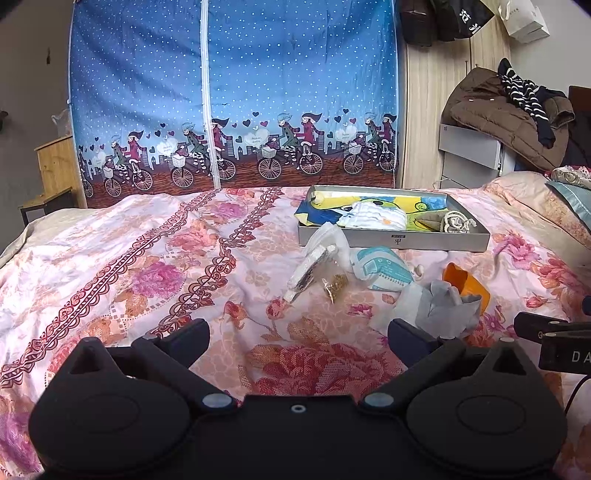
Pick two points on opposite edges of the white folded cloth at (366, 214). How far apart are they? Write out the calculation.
Actual span ≈ 12.9 cm
Edge pixels: (342, 213), (406, 217)
Apparent span = sqrt((406 - 342)^2 + (217 - 213)^2) = 64 px
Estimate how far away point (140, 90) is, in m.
0.899
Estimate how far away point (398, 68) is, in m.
1.011
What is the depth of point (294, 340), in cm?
28.2
